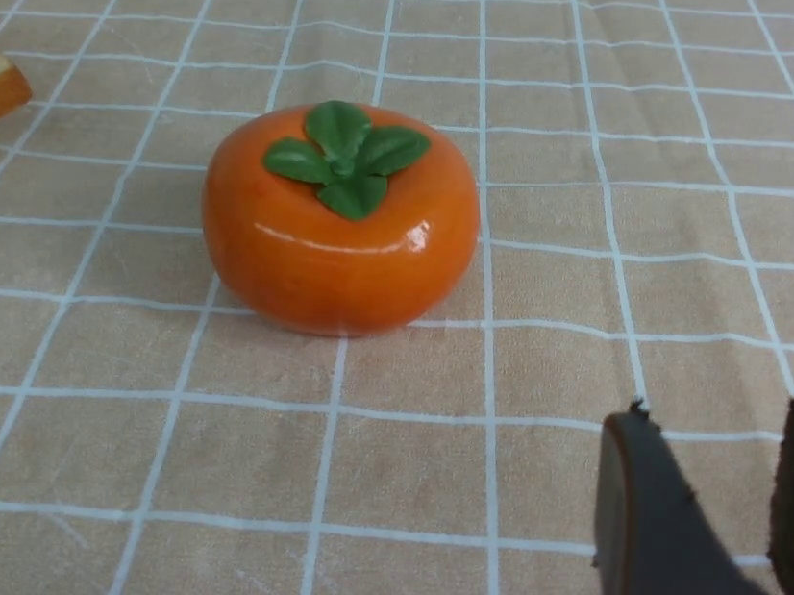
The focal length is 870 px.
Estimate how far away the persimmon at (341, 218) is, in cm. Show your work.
Real size: about 8.7 cm
Edges: (202, 218), (479, 218)
Apparent size = 479 - 202 = 277 px
Depth = focal length * real size / apparent size = 870 * 8.7 / 277 = 27.3 cm
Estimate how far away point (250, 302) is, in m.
0.274
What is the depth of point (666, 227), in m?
0.338
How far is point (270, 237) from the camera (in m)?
0.257
